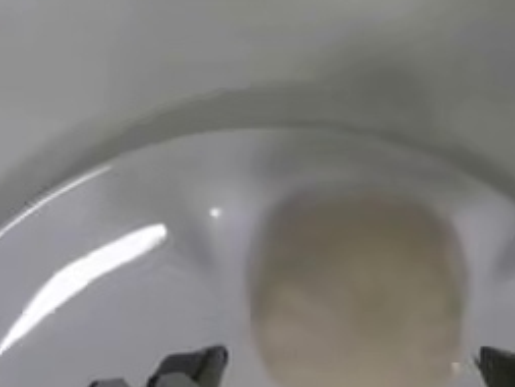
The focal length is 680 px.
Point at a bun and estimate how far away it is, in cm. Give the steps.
Position in the image: (355, 302)
Opposite edges: (249, 302), (467, 302)
Size in the image = 467 - 249 = 218 px
Physical size ≈ 8.7 cm
Depth = focal length × physical size / size in the image = 680 × 8.7 / 218 = 27.1 cm
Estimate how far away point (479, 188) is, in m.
0.266
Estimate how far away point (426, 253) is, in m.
0.266
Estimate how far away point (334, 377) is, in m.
0.268
